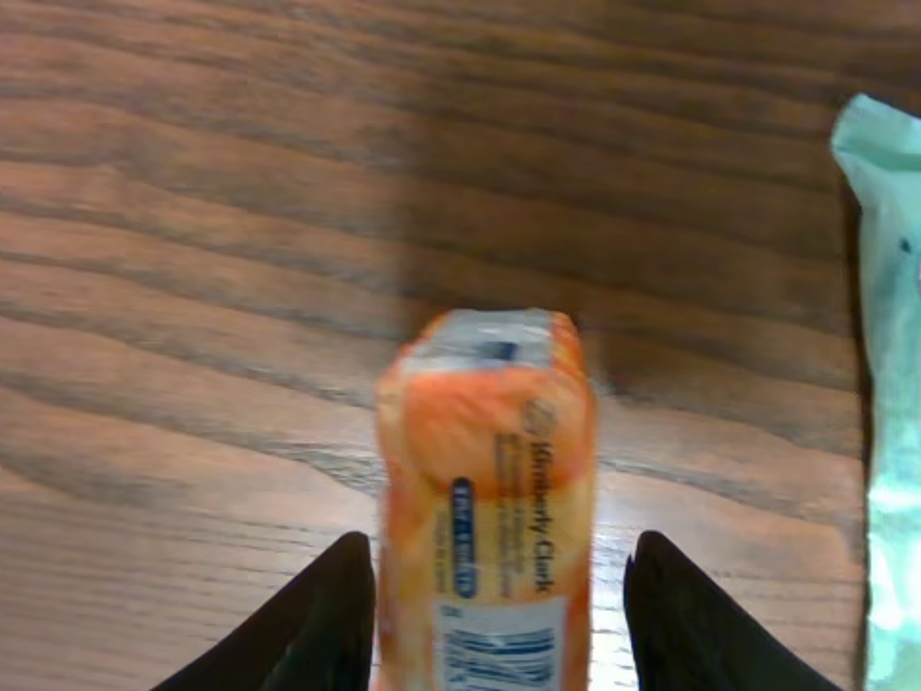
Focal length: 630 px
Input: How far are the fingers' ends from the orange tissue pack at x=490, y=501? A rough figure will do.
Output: It measures 3cm.
